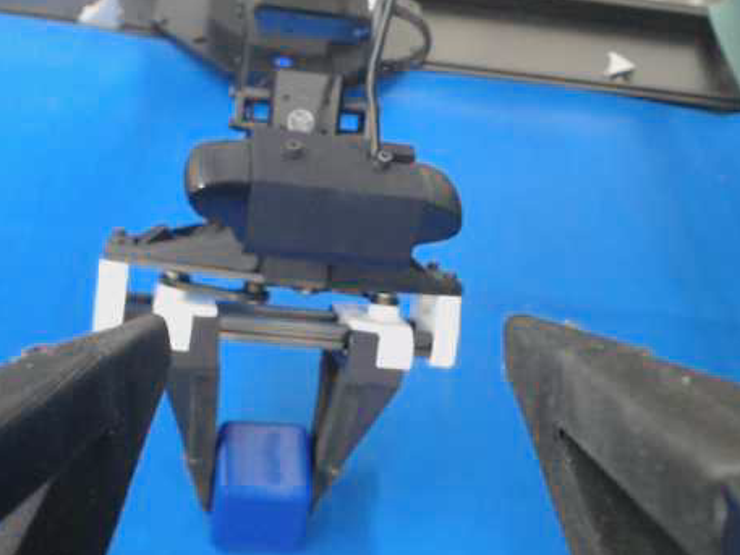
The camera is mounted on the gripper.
The cloth at pixel (4,182) and the block at pixel (263,487) sit about 29.0 cm from each other.
Measured from the camera, the cloth at pixel (4,182) sits behind the block at pixel (263,487) by 19.0 cm.
Between the surface at (731,301) and the surface at (355,377), the greater distance from the camera belongs to the surface at (731,301).
